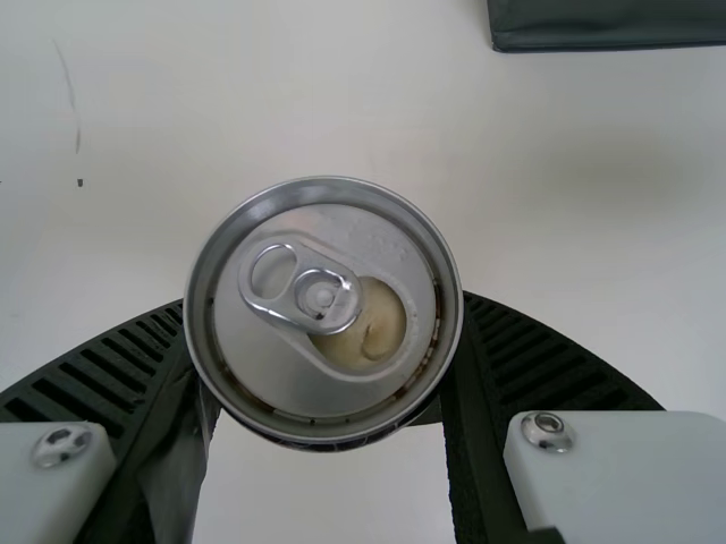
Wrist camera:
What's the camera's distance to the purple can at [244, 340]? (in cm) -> 10.1 cm
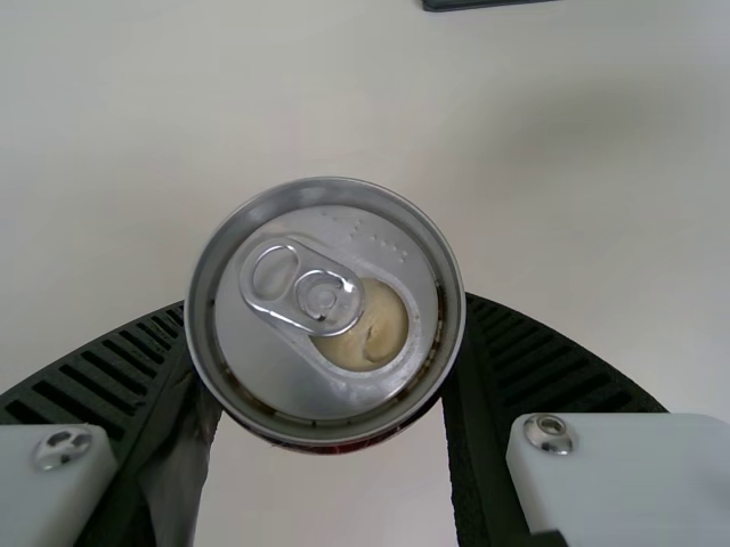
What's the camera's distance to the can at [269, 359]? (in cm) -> 9.9 cm
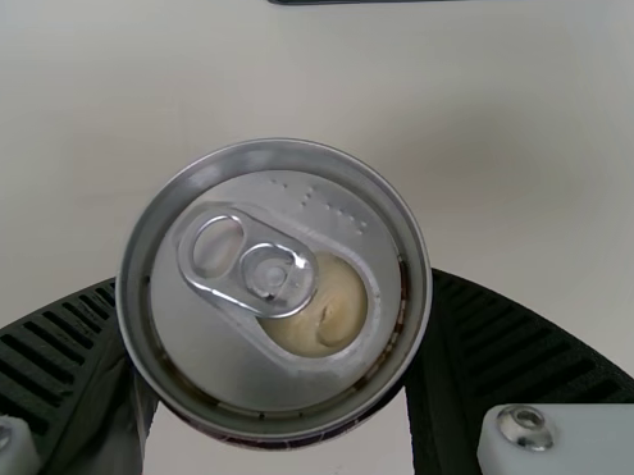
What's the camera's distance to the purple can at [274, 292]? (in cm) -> 9.8 cm
